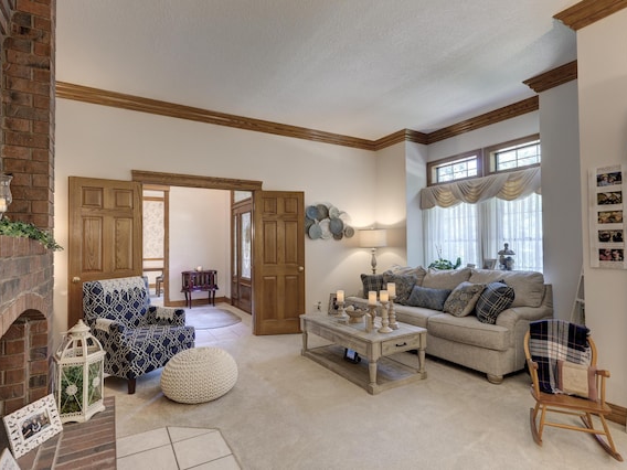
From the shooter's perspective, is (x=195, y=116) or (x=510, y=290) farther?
(x=195, y=116)

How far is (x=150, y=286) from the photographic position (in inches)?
357

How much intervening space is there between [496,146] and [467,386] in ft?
10.5

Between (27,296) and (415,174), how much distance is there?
519 centimetres

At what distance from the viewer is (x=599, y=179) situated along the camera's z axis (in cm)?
270

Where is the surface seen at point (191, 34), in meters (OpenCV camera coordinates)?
(-1.05, -1.72, 3.08)

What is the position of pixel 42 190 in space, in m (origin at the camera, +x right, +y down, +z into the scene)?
(-1.54, -0.25, 2.03)

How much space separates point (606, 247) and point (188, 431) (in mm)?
3305

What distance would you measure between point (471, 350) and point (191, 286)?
5562mm

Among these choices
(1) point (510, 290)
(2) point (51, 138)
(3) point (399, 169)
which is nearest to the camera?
(2) point (51, 138)

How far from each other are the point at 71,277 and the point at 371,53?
12.7 feet

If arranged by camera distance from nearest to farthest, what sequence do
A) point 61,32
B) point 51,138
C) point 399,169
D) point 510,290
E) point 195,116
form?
1. point 51,138
2. point 61,32
3. point 510,290
4. point 195,116
5. point 399,169

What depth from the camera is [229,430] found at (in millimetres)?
2516

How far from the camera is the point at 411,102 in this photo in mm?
4551

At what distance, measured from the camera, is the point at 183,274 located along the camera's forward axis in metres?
7.40

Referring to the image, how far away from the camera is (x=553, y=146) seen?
153 inches

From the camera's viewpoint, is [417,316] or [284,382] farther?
[417,316]

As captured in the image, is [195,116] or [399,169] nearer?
[195,116]

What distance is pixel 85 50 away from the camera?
3279 mm

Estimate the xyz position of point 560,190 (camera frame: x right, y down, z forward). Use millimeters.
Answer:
(2639, -477, 3840)

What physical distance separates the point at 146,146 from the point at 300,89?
201 centimetres

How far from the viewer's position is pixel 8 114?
1.94 meters

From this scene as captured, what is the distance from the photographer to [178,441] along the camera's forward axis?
7.81 ft
